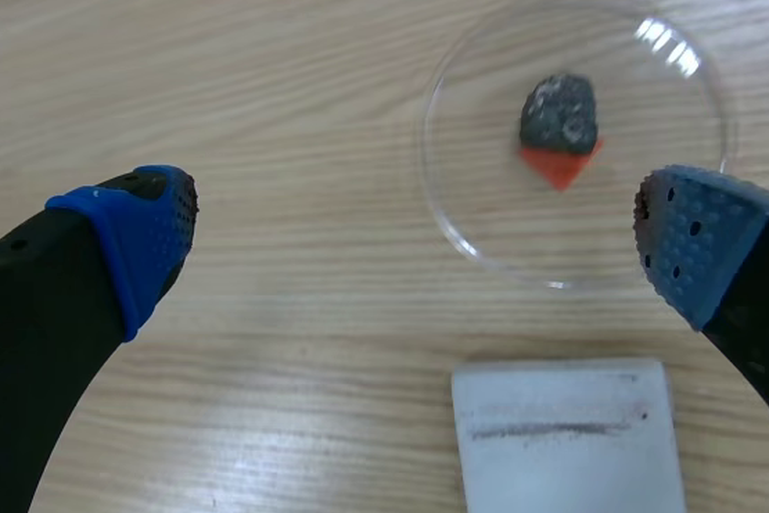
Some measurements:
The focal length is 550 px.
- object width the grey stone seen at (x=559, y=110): 2.0 cm
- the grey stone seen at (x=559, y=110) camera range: 15.6 cm
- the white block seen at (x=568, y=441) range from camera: 15.8 cm
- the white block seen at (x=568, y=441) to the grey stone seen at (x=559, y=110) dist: 9.6 cm
